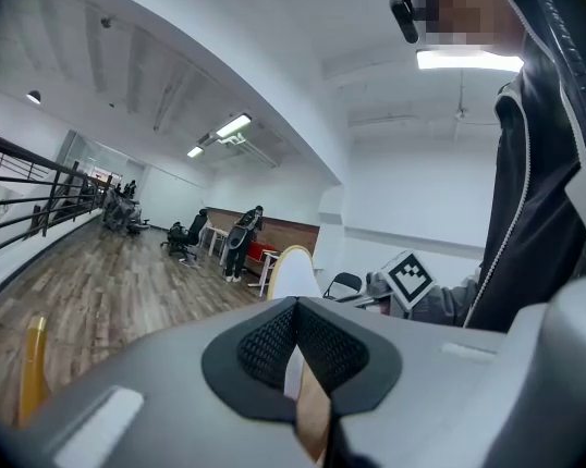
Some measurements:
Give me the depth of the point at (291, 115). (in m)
1.43
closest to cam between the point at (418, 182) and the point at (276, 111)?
point at (276, 111)
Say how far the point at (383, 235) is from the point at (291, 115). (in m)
2.01
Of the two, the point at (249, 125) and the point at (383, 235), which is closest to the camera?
point at (383, 235)
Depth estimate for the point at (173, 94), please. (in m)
2.41
